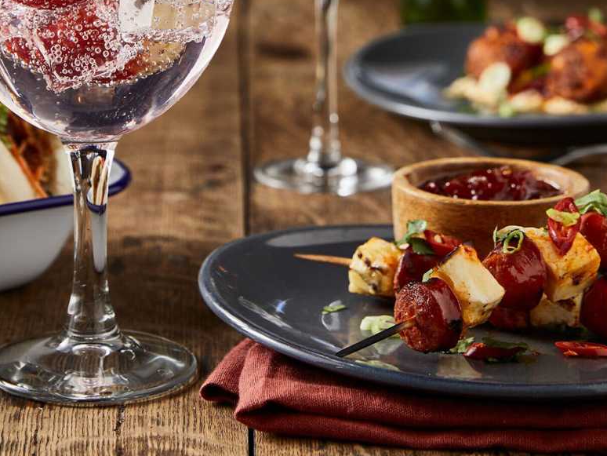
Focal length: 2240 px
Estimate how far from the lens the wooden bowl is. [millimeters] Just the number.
896

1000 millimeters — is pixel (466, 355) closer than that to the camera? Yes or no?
yes

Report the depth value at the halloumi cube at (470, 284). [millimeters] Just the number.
832

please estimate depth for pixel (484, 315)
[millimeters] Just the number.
834

